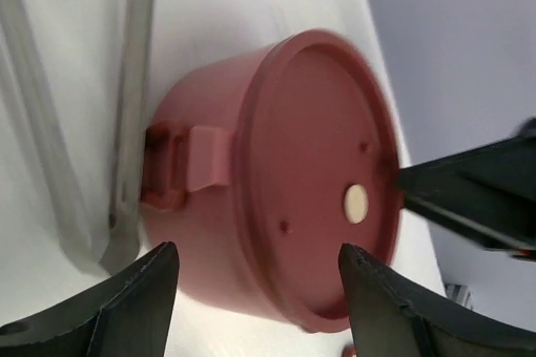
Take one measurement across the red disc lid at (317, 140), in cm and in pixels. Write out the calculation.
Real size ≈ 13.5 cm
Endpoints: (317, 30), (317, 330)
Size in pixels = 330 - 30 = 300 px
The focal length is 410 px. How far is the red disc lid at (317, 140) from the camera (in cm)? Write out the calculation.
Depth = focal length * real size / size in pixels = 410 * 13.5 / 300 = 18.4 cm
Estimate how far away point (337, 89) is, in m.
0.21
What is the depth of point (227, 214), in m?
0.15
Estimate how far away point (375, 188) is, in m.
0.24
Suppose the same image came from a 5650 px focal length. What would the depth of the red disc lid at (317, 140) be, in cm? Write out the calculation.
Depth = focal length * real size / size in pixels = 5650 * 13.5 / 300 = 254.2 cm
